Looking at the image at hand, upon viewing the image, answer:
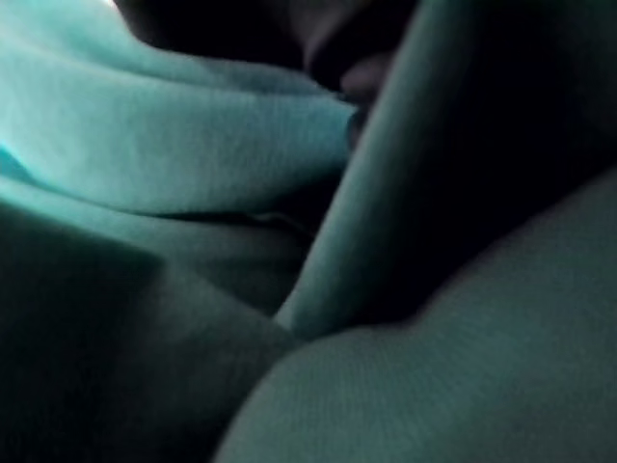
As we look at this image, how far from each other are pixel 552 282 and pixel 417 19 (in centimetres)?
4.1

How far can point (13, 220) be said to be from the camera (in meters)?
0.061

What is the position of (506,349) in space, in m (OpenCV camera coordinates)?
(0.026, 0.014, 0.041)

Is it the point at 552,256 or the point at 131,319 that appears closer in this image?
the point at 552,256

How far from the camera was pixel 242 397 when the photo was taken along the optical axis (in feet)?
0.207

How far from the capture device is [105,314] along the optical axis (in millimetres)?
65

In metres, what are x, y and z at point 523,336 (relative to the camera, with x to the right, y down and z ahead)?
(0.028, 0.012, 0.041)

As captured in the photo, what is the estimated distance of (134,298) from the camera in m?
0.070

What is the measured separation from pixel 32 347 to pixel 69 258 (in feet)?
0.064

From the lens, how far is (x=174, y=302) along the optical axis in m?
0.073

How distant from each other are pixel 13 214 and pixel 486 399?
92mm

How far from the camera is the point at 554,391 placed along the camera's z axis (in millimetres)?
35

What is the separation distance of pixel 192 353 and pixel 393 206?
5.3 centimetres

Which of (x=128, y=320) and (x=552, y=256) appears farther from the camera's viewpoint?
(x=128, y=320)

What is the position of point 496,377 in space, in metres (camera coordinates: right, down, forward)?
(0.024, 0.017, 0.040)

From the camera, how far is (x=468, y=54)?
42 millimetres

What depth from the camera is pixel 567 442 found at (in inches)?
1.26

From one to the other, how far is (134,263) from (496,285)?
0.255 ft

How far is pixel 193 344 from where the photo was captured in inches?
2.65

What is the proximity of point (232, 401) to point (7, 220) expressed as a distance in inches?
2.31

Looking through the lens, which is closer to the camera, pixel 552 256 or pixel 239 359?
pixel 552 256
